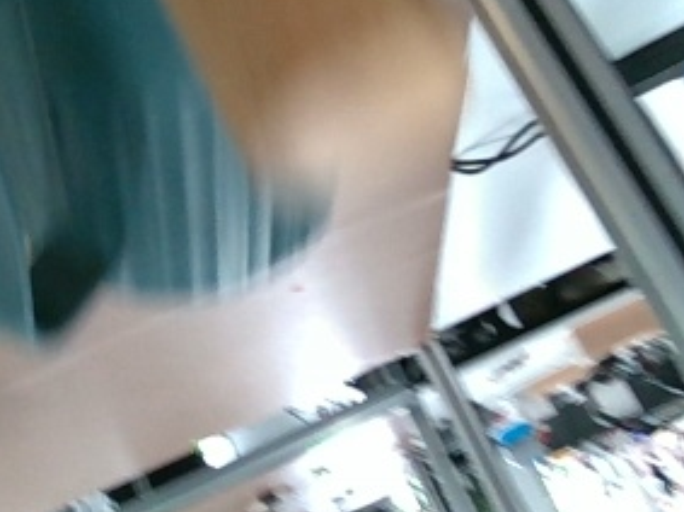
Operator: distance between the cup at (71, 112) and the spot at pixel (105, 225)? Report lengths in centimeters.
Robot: 2.2 centimetres.
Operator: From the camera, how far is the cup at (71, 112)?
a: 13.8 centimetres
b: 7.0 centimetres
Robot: a
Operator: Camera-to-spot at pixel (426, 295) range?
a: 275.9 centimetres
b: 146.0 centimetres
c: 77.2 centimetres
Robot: b
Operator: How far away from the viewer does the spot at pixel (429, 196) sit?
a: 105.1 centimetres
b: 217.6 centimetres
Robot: a
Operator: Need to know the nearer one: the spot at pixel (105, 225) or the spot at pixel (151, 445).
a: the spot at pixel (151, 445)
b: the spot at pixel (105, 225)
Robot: b
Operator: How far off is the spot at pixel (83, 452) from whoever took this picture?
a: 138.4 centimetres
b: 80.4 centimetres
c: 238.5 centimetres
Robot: a
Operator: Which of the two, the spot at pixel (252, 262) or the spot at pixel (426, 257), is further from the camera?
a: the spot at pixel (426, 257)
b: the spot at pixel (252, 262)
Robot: a
